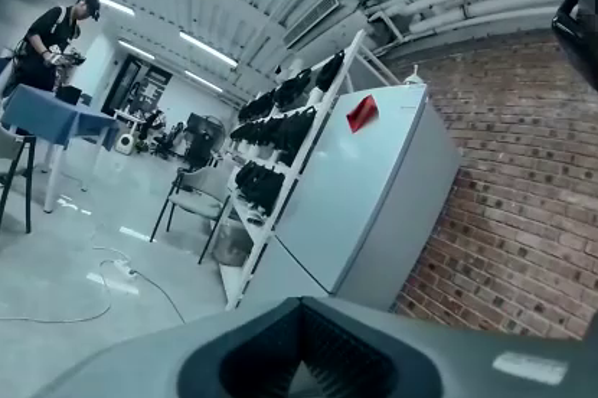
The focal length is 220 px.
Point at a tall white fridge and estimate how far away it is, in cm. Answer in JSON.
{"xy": [356, 221], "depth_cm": 75.0}
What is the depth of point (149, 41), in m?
3.995
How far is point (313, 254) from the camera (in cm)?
85.7
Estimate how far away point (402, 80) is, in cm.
164.3
